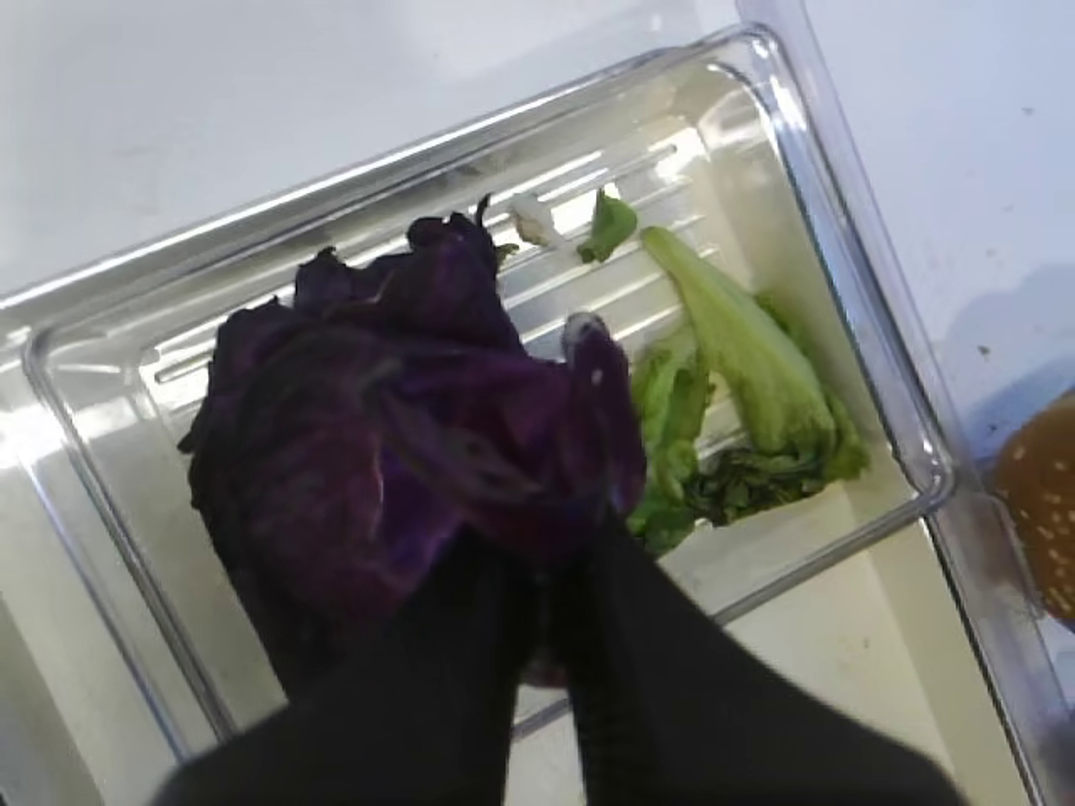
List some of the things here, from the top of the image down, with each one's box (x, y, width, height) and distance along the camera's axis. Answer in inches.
1. clear plastic container: [0, 27, 954, 729]; 9.6 in
2. green lettuce leaf: [578, 190, 60, 72]; 9.4 in
3. green lettuce leaf: [640, 227, 196, 233]; 9.5 in
4. green lettuce leaf: [628, 326, 84, 230]; 9.4 in

